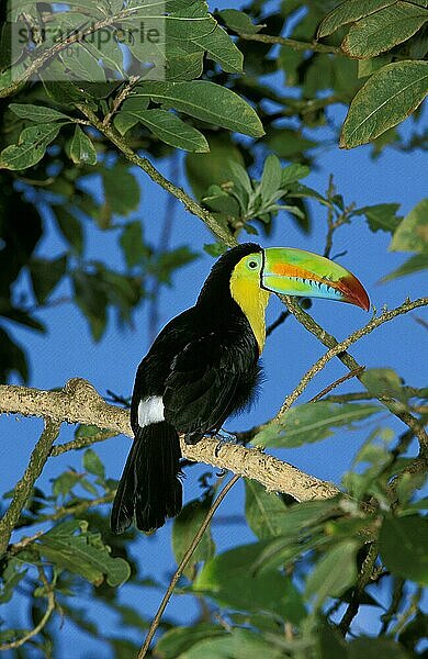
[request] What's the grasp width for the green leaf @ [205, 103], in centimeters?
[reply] Roughly 4.5cm
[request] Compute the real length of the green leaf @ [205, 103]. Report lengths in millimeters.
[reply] Roughly 150mm
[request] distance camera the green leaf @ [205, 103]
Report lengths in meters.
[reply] Roughly 1.590m
